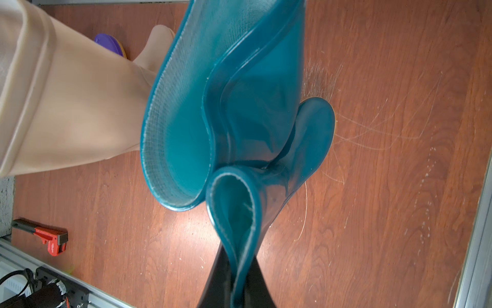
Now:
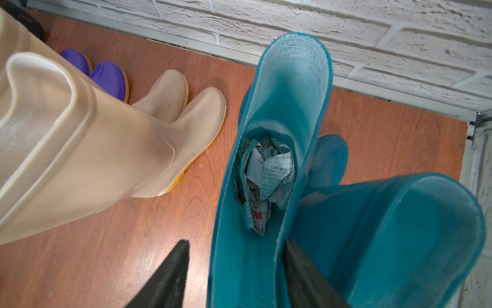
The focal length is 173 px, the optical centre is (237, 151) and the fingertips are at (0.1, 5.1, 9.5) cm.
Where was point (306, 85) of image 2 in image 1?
out of view
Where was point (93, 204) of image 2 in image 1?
[98, 147]
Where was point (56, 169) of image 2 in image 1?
[39, 96]
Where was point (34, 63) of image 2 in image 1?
out of view
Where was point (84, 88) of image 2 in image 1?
[37, 13]
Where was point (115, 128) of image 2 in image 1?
[85, 60]
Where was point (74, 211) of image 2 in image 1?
[83, 152]
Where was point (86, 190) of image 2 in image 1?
[82, 126]
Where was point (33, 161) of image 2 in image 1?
[13, 82]
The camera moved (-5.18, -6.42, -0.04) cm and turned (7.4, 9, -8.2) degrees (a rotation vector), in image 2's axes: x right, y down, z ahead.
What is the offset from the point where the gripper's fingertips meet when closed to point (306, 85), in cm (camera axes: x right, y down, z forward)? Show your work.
Same point in image 1: out of view, so can't triangulate
Depth ~ 10.7 cm
Right of the camera ~ 4.3 cm
Down from the camera ~ -3.8 cm
From the fingertips = (right, down, depth) - fingertips = (4.3, -3.8, 10.7) - (0.1, 5.1, 9.5) = (4.2, -8.9, 1.2) cm
Between the fingers? no
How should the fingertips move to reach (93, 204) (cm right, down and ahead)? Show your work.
Same point in image 1: (98, 147)
Lens distortion: small
Corrected for the turn = (98, 147) rotated by (-7.4, -9, 8.2) degrees = (48, 145)
Parallax in y = 145 - 204 = -59 px
Pixels from centre = 145 - 151 = -6 px
Depth = (focal length * move down - pixels from centre * move ahead) / parallax = (173 * (-6.42) - (-6) * (-0.04)) / (-59) = (-1110.66 - 0.24) / (-59) = -1110.9 / (-59) = 18.8 cm
Right of the camera ~ -15.7 cm
Down from the camera ~ 5.4 cm
From the fingertips = (right, down, depth) - fingertips = (-15.7, 5.4, 18.8) - (0.1, 5.1, 9.5) = (-15.8, 0.3, 9.3) cm
Between the fingers? no
